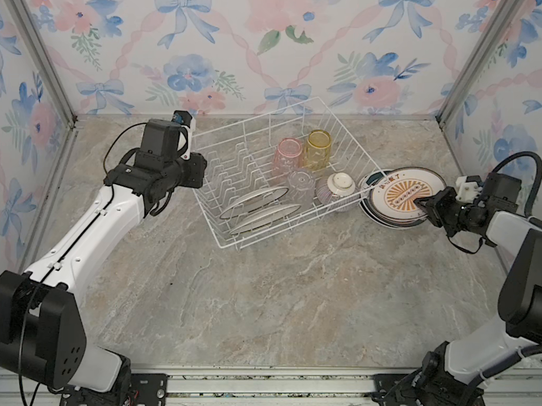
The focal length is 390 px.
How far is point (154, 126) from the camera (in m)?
0.637
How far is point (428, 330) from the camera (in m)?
0.834
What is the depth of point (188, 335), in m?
0.826
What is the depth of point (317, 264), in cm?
92.9
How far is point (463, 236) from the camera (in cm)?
97.3
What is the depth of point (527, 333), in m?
0.487
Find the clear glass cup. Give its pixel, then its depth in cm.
(297, 189), 93.2 cm
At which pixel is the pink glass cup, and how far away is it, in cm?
(289, 156), 98.8 cm
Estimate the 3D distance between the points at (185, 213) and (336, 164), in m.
0.438
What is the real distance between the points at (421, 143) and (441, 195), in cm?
35.4
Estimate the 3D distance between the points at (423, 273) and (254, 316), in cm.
40.9
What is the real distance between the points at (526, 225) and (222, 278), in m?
0.593
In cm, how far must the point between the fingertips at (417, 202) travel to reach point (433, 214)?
9.4
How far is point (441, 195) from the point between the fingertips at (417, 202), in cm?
10.2
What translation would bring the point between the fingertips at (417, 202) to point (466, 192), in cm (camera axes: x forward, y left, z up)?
-7.3, -7.7, 3.1
